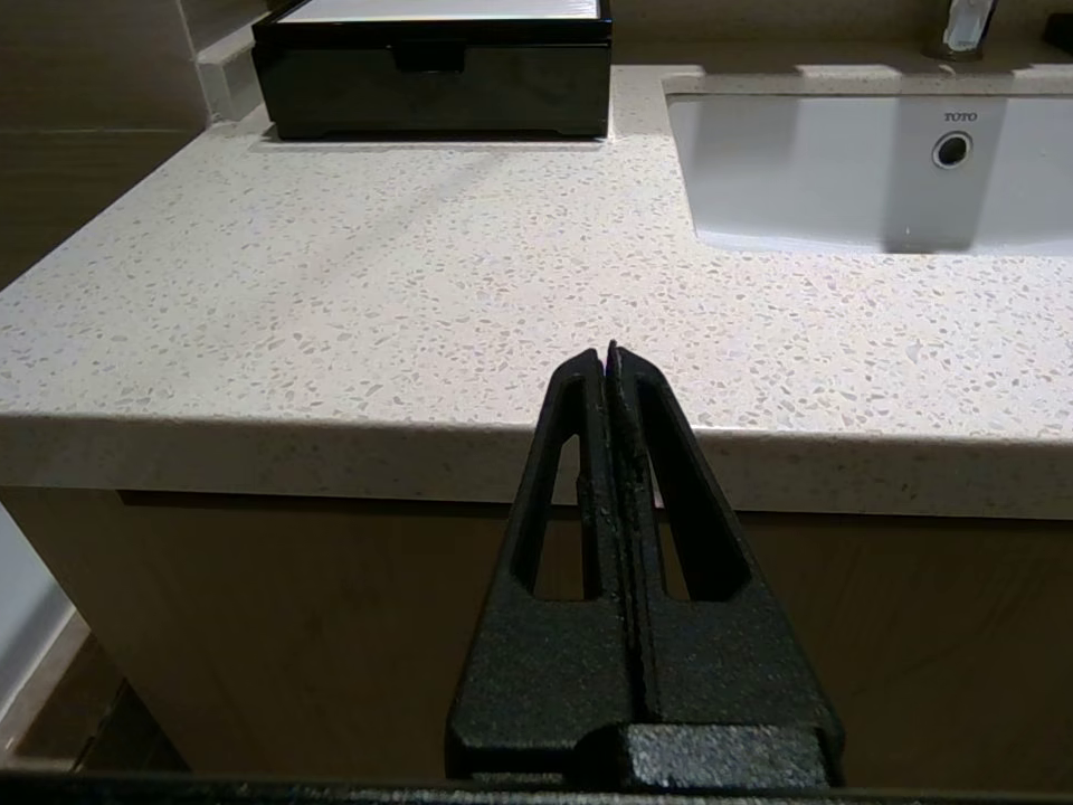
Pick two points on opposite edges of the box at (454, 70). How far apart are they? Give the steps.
True size ≈ 21.3 cm
Edges: (256, 70), (610, 70)
Size in the image = 610 − 256 = 354 px
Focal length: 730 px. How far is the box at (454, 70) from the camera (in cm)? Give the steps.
Distance = focal length × true size / size in the image = 730 × 21.3 / 354 = 43.9 cm
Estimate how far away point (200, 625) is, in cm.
37.2
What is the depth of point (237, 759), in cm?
48.3
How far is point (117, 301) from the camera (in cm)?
31.9
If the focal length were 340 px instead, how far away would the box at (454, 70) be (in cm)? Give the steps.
Distance = focal length × true size / size in the image = 340 × 21.3 / 354 = 20.5 cm
